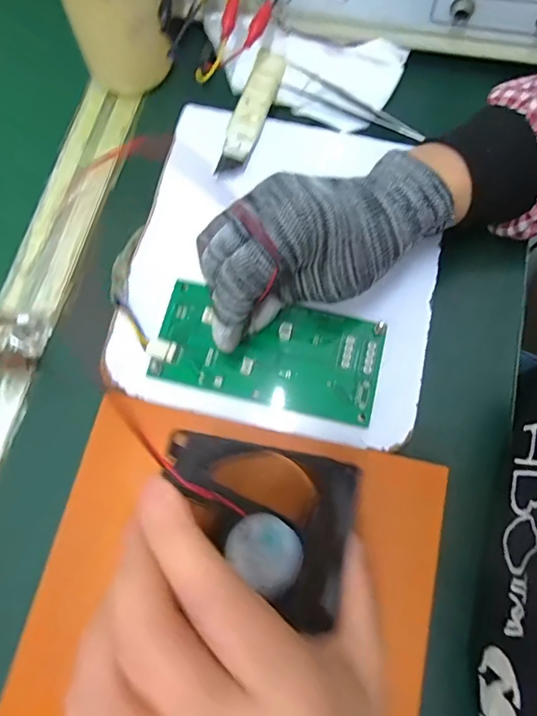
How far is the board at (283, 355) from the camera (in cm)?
28.9
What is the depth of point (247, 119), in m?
0.333
